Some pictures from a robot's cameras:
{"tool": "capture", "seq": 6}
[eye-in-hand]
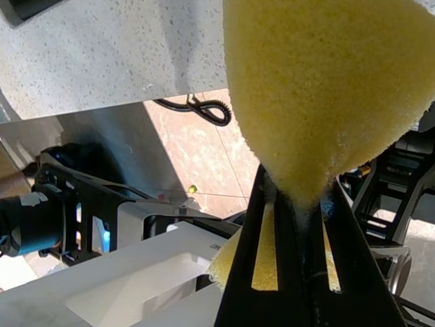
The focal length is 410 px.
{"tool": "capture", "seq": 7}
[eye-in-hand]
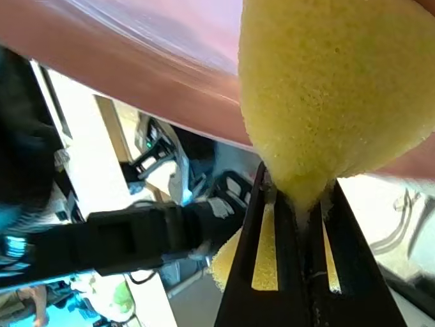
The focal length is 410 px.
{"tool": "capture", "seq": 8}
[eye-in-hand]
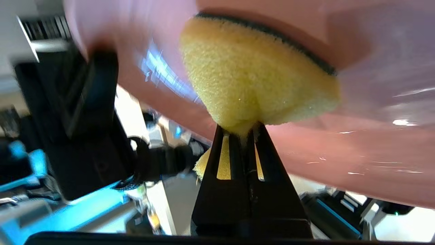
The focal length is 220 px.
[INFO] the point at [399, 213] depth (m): 0.87
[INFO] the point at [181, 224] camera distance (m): 1.68
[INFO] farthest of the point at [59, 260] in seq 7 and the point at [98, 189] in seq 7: point at [98, 189] in seq 7
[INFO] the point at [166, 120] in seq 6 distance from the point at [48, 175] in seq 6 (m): 1.22
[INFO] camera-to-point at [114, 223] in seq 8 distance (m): 3.20
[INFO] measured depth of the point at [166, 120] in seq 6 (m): 1.86
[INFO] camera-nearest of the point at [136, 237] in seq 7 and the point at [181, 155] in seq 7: point at [136, 237] in seq 7
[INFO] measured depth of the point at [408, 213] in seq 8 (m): 0.83
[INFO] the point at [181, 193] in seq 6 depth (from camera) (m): 2.07
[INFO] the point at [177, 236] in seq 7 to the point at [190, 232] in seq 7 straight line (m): 0.03
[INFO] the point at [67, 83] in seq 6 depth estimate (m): 0.45
